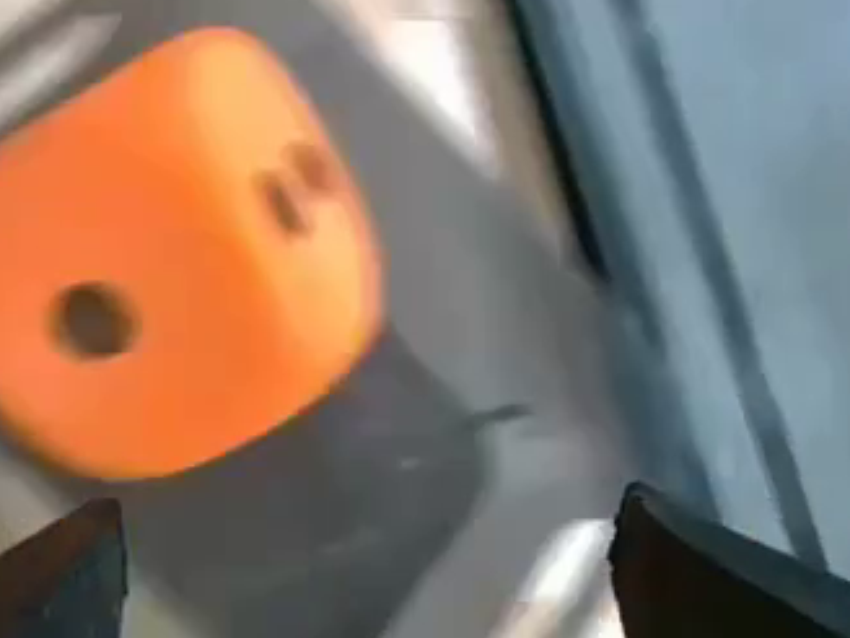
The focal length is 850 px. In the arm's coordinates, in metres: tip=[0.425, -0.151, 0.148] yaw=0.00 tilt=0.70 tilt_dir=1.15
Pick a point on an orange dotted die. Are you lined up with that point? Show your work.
Orange dotted die: at (149, 276)
Spot straight below the gripper: (168, 591)
Offset right in the image: about -0.024 m
Offset up in the image: about 0.057 m
Image right, in the arm's axes = (cos(yaw), sin(yaw)) = (cos(0.00), sin(0.00)) = (1.000, 0.000)
Image up, in the arm's axes = (-sin(yaw), cos(yaw)) = (0.000, 1.000)
Move = offset right * image right + offset up * image up = -0.024 * (1.000, 0.000) + 0.057 * (0.000, 1.000) = (-0.024, 0.057) m
New position = tip + move = (0.425, -0.151) + (-0.024, 0.057) = (0.401, -0.094) m
Length of the move = sqrt((-0.024)^2 + 0.057^2) = 0.062 m
Lined up (within 0.02 m)? 0.062 >= 0.02, so no
